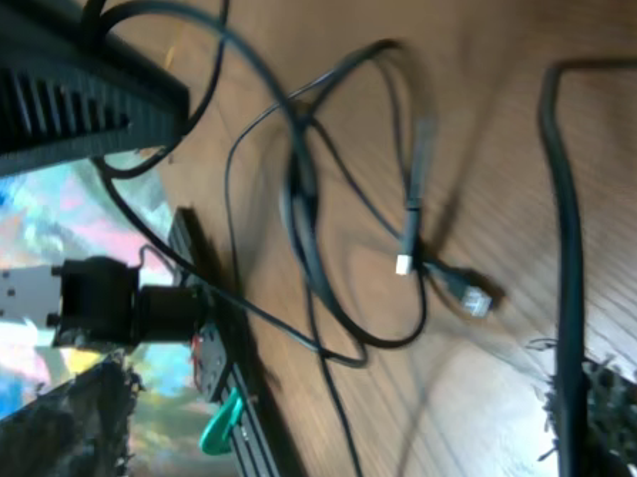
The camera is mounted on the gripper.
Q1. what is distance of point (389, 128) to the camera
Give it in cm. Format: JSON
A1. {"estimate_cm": 31.7}

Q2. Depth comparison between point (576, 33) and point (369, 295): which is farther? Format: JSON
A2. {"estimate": "point (369, 295)"}

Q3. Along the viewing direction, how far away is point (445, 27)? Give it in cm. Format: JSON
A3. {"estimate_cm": 28.2}

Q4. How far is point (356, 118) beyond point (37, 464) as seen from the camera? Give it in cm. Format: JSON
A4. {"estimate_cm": 28.4}

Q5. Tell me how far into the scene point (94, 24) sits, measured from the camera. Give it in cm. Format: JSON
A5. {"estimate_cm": 14.0}

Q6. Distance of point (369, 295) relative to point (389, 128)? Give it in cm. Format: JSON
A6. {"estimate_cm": 11.5}

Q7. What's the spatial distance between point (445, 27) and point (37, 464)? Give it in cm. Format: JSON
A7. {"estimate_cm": 29.5}

